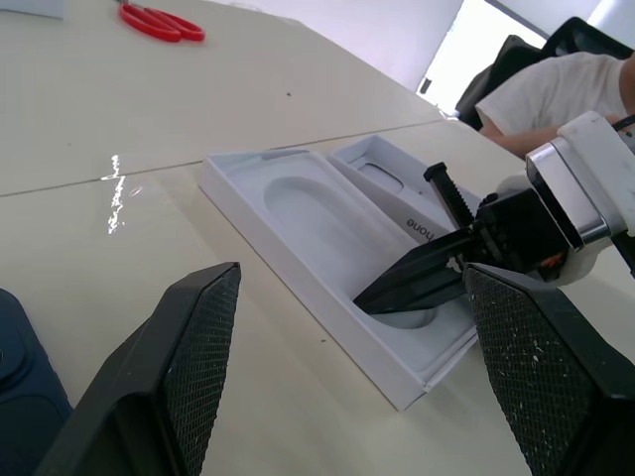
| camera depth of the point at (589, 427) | 59 millimeters. |
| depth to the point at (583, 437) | 60 millimeters. |
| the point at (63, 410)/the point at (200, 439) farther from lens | The point at (63, 410). |
